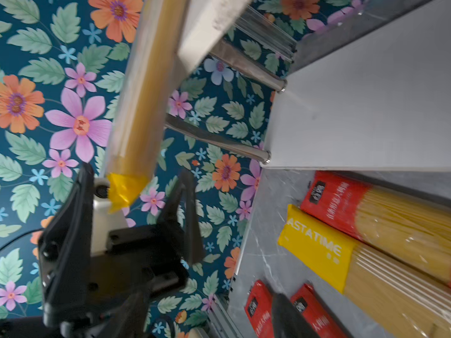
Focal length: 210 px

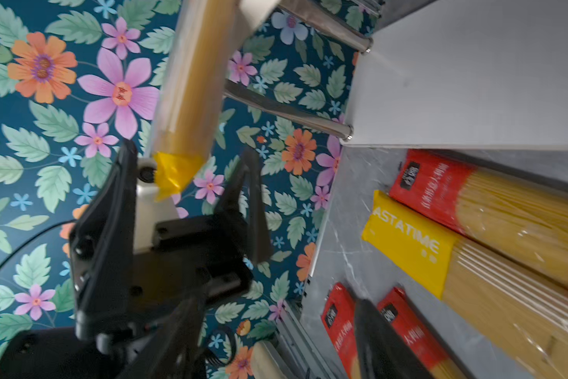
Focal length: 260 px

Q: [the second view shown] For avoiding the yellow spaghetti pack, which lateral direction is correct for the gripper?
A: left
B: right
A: A
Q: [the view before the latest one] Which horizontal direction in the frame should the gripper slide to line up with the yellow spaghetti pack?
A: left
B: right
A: B
